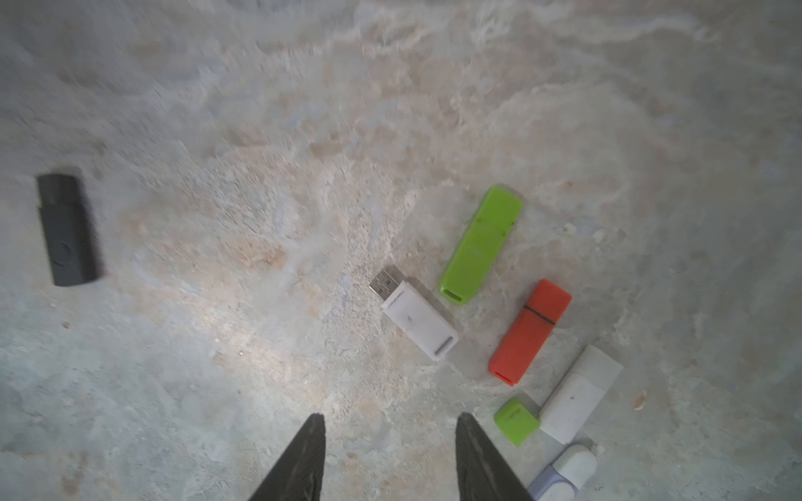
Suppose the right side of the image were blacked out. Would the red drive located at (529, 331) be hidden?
yes
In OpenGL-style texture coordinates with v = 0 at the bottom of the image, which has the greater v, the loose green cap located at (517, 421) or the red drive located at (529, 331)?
the red drive
